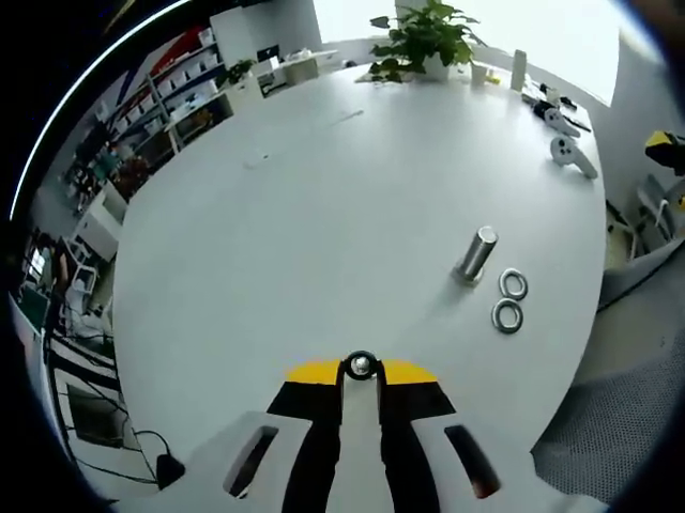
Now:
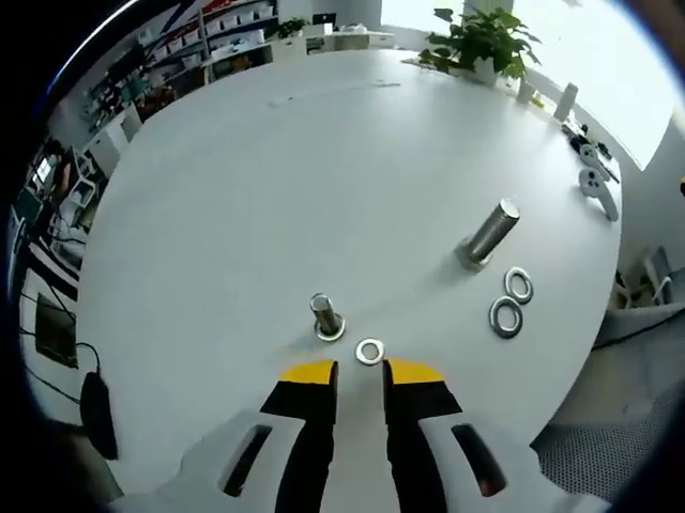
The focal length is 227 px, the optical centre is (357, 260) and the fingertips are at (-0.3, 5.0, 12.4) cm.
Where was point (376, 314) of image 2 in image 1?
[393, 345]
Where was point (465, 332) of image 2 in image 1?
[471, 340]
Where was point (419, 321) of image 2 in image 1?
[433, 341]
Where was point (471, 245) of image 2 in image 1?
[463, 267]
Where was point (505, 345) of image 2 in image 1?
[510, 340]
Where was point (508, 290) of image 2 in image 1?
[504, 292]
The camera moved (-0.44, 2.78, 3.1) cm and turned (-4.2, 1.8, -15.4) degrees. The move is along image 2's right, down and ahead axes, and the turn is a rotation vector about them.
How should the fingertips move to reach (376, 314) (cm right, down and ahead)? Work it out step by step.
Same point in image 1: (393, 345)
Lens distortion: too large to triangulate
Depth by eye ≈ 15.7 cm
Right of the camera = (x − centre x) × depth / focal length = (376 − 357) × 15.7 / 227 = 1.3 cm
Down from the camera = (y − centre y) × depth / focal length = (314 − 260) × 15.7 / 227 = 3.7 cm
Offset = (right, down, depth) − fingertips = (1.3, 3.7, 15.7) − (-0.3, 5.0, 12.4) = (1.6, -1.3, 3.3) cm
Between the fingers? no
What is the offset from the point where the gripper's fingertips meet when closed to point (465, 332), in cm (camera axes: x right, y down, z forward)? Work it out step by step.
Same point in image 1: (471, 340)
Lens distortion: too large to triangulate
Depth by eye ≈ 15.0 cm
Right of the camera ≈ 8.1 cm
Down from the camera ≈ 5.4 cm
Offset = (right, down, depth) − fingertips = (8.1, 5.4, 15.0) − (-0.3, 5.0, 12.4) = (8.4, 0.4, 2.6) cm
Between the fingers? no
